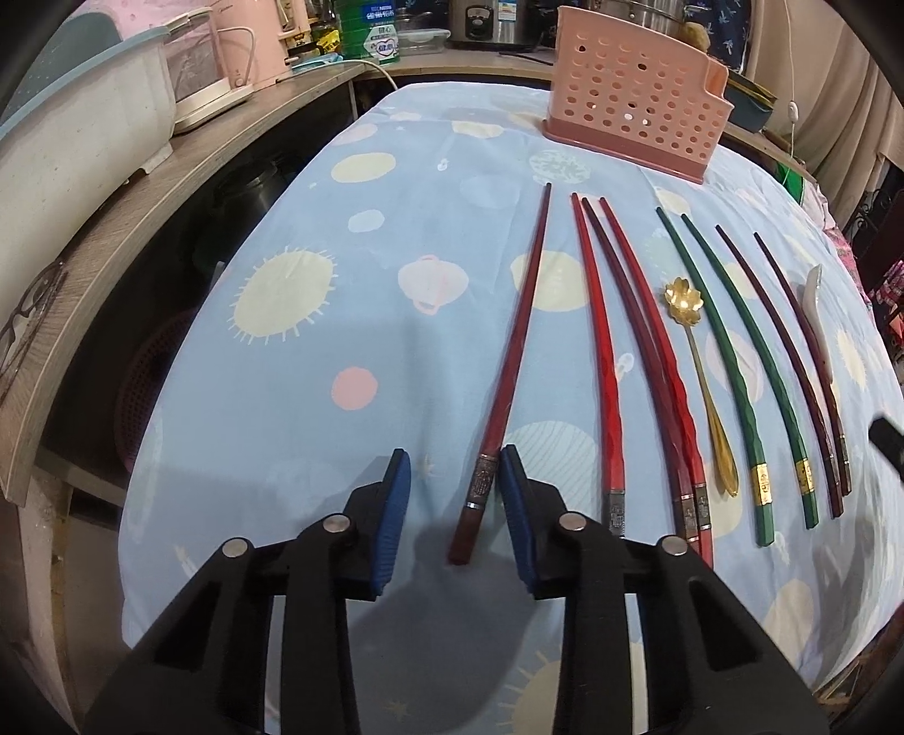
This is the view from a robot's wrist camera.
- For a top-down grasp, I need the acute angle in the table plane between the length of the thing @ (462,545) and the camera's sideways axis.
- Approx. 73 deg
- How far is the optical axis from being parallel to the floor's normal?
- Approx. 30 deg
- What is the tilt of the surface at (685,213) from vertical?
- Approx. 90 deg
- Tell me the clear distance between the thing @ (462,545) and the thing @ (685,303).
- Approx. 2.9 in
